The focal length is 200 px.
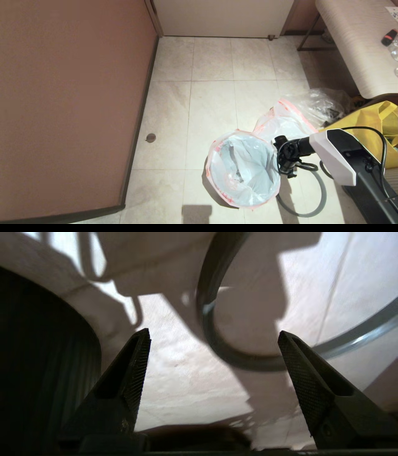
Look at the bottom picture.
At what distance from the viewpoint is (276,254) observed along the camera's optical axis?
6.29 inches

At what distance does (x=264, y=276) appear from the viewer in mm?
175

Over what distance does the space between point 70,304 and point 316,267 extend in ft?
0.72

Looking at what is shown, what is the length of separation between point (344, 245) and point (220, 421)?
455 mm

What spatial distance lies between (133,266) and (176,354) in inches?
4.85

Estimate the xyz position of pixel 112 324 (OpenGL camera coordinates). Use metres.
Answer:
(-0.083, 0.020, -0.189)

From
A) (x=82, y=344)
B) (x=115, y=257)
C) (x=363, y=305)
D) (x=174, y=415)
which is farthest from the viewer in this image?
(x=174, y=415)

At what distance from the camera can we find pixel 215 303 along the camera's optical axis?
190mm

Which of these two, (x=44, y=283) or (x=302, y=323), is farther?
(x=302, y=323)

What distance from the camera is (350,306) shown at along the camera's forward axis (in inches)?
9.24

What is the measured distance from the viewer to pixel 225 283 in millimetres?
174

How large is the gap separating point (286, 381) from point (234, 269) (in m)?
0.29

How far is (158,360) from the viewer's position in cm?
25.0

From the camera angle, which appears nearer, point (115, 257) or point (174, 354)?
point (115, 257)

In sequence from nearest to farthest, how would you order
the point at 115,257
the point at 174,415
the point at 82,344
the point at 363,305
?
1. the point at 115,257
2. the point at 82,344
3. the point at 363,305
4. the point at 174,415

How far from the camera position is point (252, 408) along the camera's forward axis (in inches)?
18.84

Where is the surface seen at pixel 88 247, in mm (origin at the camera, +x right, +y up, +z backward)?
(-74, 65, -133)

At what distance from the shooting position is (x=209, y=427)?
541 millimetres

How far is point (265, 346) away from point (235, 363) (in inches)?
1.87

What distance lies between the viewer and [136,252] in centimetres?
14.0

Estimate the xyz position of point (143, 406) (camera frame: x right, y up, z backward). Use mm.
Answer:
(-96, -106, -343)

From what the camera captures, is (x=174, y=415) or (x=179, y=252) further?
(x=174, y=415)

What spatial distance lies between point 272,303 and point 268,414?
0.42 m
